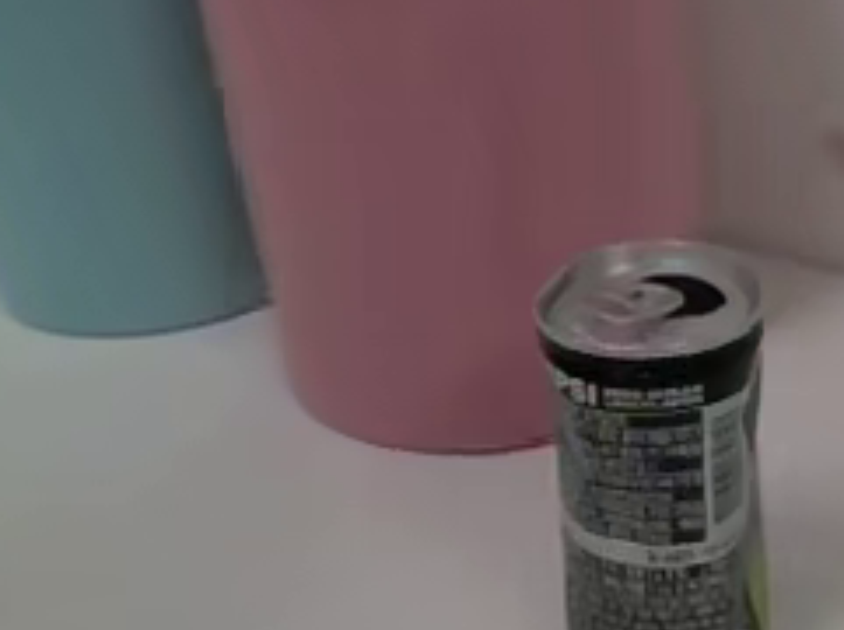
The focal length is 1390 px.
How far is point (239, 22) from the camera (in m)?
0.395
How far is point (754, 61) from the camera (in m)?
0.527
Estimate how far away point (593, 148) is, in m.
0.411
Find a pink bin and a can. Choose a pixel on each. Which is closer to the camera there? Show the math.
Pink bin: at (446, 5), depth ~ 37.4 cm
Can: at (656, 379), depth ~ 28.9 cm
Compare the depths: 28.9 < 37.4
Answer: can
